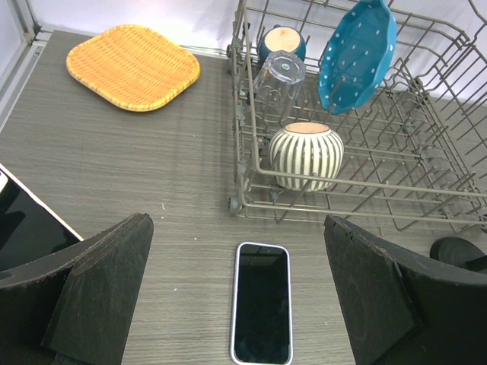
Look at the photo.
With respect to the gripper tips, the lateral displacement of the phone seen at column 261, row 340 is 2.4 centimetres right.
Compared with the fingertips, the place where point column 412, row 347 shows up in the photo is lower.
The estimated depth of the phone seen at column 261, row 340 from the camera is 35.7 centimetres.
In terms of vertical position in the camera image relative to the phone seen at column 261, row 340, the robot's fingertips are further up.
